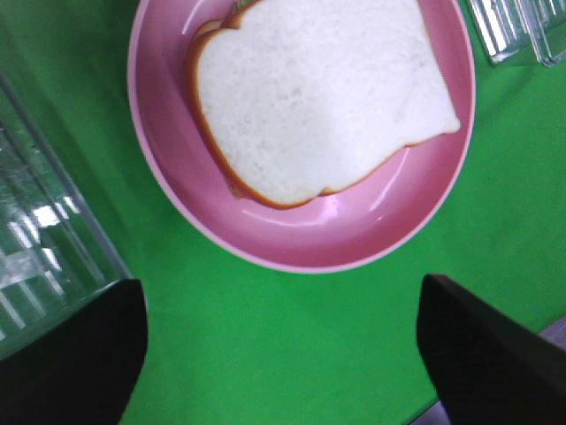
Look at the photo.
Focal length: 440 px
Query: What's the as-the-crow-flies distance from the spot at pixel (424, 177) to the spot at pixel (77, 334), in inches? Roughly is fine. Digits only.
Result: 10
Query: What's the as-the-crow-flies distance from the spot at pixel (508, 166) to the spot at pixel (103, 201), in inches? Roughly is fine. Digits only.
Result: 11
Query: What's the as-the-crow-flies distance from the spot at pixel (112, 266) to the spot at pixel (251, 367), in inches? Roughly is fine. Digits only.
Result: 4
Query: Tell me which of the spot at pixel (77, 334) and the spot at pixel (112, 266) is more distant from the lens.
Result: spot at pixel (112, 266)
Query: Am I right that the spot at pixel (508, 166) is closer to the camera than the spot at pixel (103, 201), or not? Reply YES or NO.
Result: NO
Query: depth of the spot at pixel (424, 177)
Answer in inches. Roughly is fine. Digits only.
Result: 11
